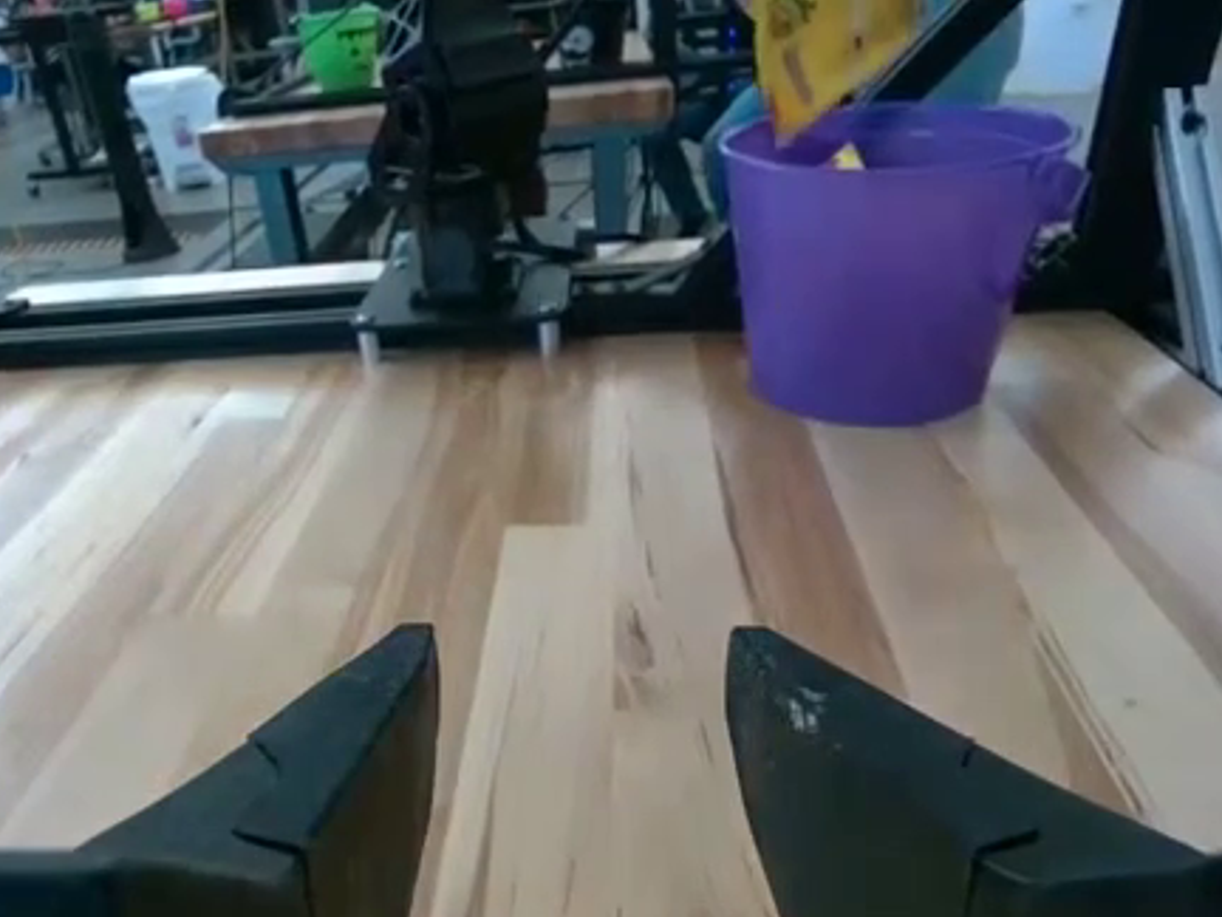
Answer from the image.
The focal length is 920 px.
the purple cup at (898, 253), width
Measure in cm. roughly 11.7 cm
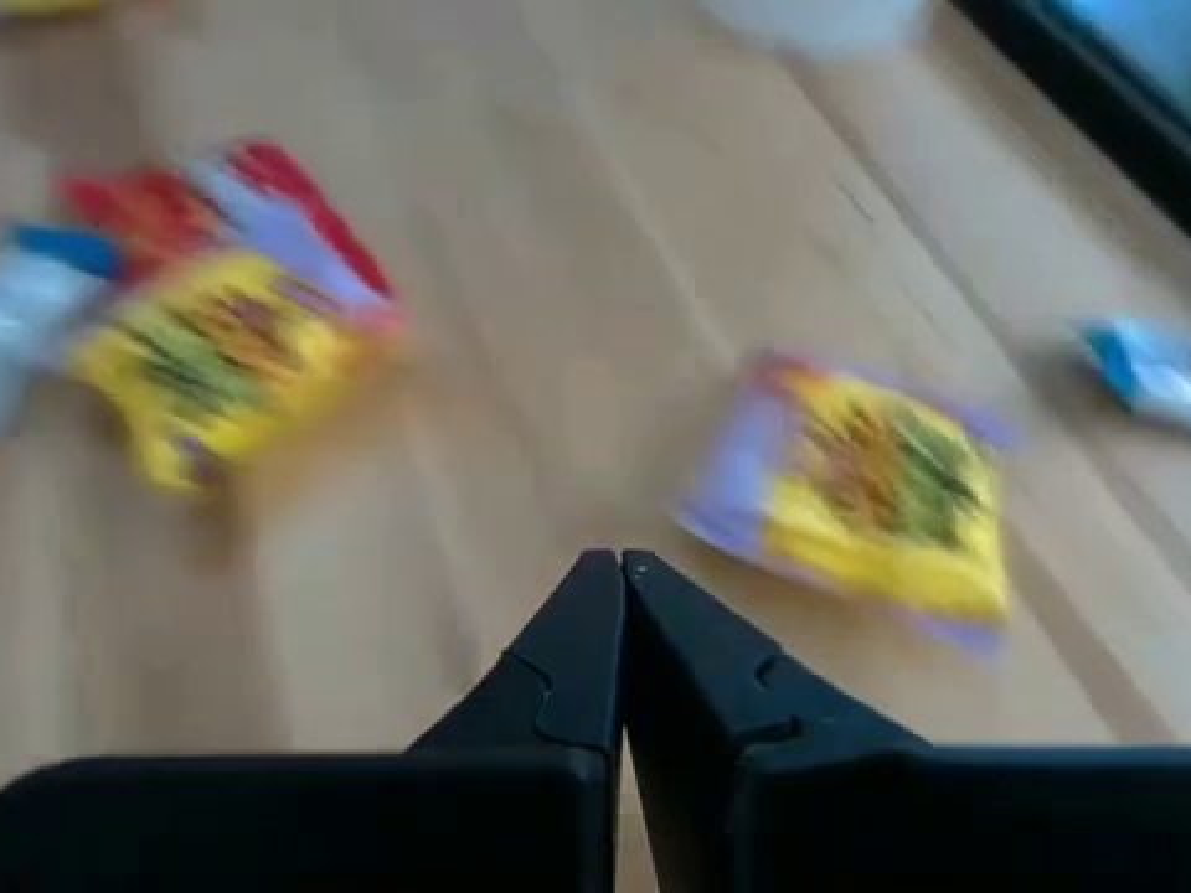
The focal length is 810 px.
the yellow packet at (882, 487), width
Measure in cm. roughly 6.9 cm
